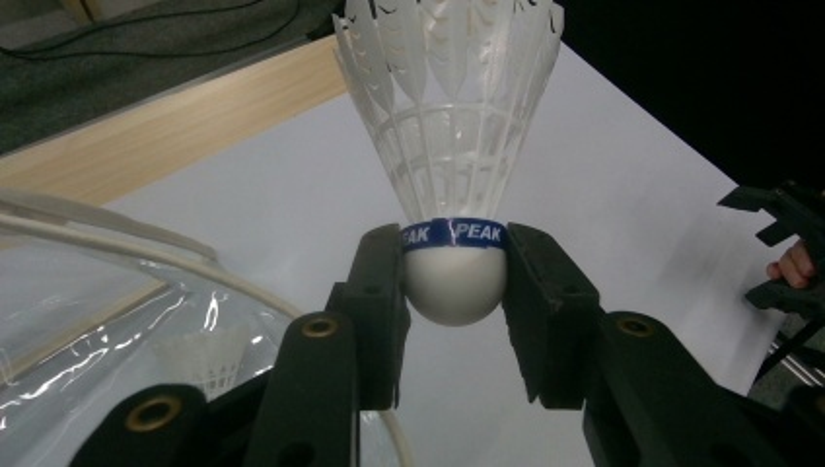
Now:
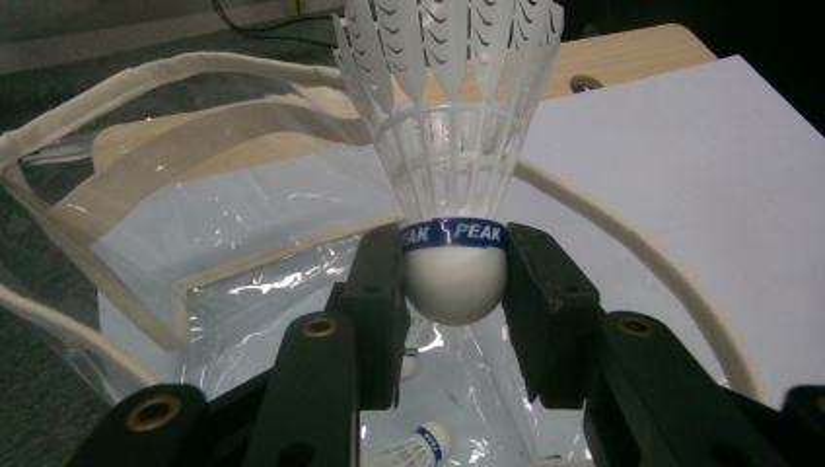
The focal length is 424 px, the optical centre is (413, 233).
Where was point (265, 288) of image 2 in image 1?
[31, 401]
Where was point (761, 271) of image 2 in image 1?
[568, 218]
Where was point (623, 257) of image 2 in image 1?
hidden
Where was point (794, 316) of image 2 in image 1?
[599, 251]
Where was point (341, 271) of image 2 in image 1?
[130, 349]
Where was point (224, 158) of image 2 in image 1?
out of view
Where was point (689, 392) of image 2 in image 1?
on the gripper
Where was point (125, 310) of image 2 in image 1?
out of view
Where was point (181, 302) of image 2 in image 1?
out of view
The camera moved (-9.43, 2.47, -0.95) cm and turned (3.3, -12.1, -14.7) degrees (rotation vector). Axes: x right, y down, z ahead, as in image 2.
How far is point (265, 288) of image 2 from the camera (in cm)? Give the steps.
Match in image 1: (31, 401)
Lens distortion: small
With the camera's turn undone = (31, 401) rotated by (-3.3, 12.1, 14.7) degrees = (137, 323)
Shift in x = 137 - 265 = -128 px
Pixels from centre = 137 - 413 = -276 px
Depth = (focal length × move right - pixels from centre × move ahead) / shift = (424 × (-9.43) - (-276) × (-0.95)) / (-128) = (-3998.32 - 262.2) / (-128) = -4260.52 / (-128) = 33.3 cm
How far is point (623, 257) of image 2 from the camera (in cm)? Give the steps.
Match in image 1: hidden, so can't triangulate
Depth ≈ 39.8 cm
